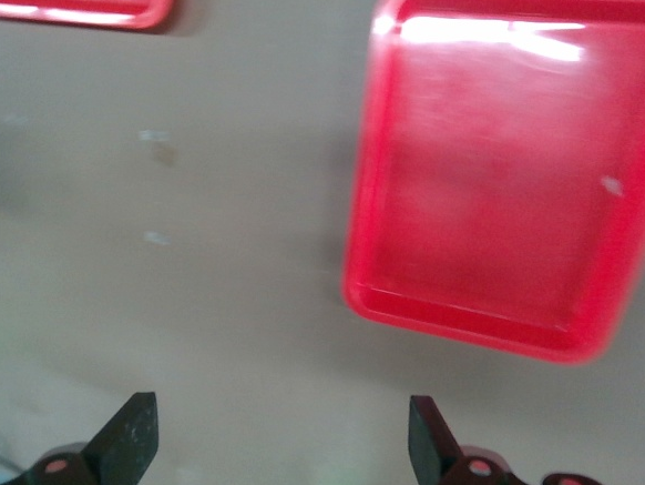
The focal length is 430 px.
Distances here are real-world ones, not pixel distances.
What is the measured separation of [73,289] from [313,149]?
1.417ft

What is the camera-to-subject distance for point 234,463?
658mm

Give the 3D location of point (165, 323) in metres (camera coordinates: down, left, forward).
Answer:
(0.114, 0.221, 0.599)

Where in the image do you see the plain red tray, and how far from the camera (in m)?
[491,315], 0.462 m

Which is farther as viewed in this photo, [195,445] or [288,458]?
[195,445]

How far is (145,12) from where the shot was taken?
0.431 meters

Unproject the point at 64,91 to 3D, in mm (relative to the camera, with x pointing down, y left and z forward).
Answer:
(-185, 316, 520)

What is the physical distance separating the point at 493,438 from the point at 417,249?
25.9cm

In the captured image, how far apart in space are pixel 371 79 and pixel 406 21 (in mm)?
62

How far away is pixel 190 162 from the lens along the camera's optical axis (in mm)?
505

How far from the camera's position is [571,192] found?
15.83 inches

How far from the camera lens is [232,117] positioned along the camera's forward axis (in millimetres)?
472

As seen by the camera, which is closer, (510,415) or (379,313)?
(379,313)

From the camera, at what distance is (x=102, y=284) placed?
0.608 meters

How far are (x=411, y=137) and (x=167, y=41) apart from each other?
28.2 centimetres

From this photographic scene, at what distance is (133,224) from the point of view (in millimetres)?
557

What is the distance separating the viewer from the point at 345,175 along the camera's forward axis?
45.8cm

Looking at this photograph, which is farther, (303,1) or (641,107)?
(303,1)
